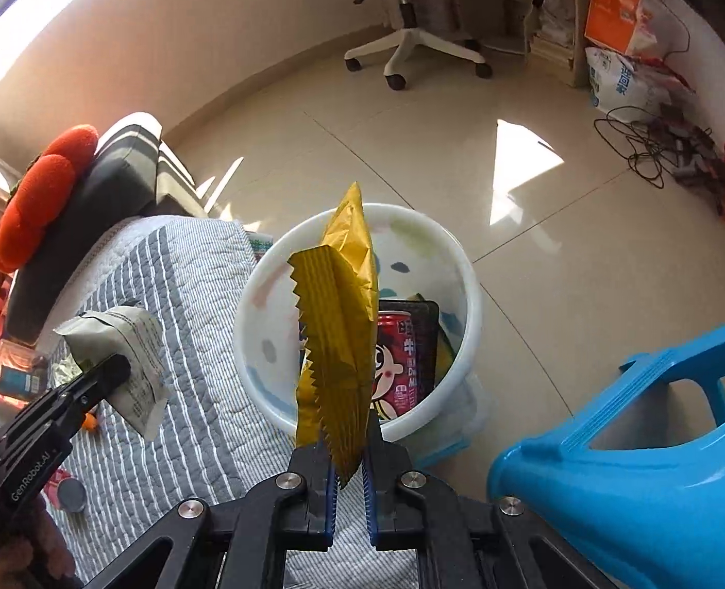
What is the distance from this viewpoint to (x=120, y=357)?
15.0 cm

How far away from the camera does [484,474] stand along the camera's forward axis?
0.395 metres

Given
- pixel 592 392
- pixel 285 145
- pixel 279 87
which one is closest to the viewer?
pixel 592 392

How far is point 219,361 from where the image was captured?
0.270m

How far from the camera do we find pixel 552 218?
56.2cm

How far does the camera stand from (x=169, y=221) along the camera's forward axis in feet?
1.401

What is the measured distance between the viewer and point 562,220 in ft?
1.817

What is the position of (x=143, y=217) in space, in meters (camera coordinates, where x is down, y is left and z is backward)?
(-0.170, 0.431, -0.513)

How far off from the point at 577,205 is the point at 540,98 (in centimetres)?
49.7

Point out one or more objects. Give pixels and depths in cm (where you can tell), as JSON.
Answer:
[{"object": "blue plastic stool", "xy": [657, 440]}, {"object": "red plush", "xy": [49, 182]}, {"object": "yellow snack bag", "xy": [343, 306], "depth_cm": 7.8}, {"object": "bin", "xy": [467, 285], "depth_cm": 20.1}]

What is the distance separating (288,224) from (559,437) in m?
0.678

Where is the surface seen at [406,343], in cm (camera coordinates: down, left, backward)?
(3.8, -3.4, -24.4)

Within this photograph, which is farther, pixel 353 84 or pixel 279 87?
pixel 279 87

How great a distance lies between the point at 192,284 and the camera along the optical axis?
0.324 metres

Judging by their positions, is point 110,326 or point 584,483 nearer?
point 110,326

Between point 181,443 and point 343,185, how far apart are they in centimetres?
65.3

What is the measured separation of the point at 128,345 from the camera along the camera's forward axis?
0.159m

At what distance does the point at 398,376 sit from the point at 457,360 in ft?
0.217
